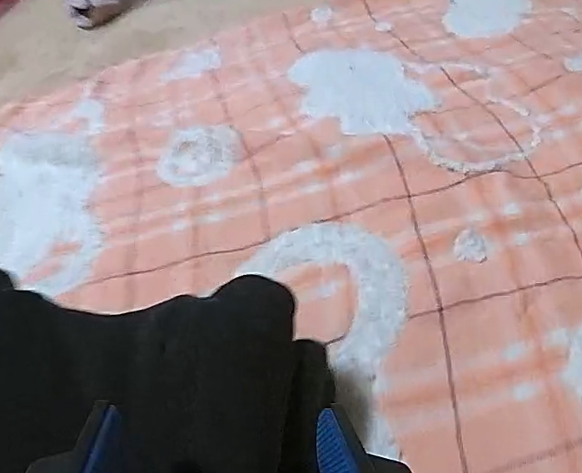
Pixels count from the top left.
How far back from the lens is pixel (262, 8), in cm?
54.0 centimetres
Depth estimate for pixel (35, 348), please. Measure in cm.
19.4 centimetres
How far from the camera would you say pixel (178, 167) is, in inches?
13.5 inches
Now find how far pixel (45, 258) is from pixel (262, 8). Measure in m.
0.379 metres
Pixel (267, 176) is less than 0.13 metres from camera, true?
no
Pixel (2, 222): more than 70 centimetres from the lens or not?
no
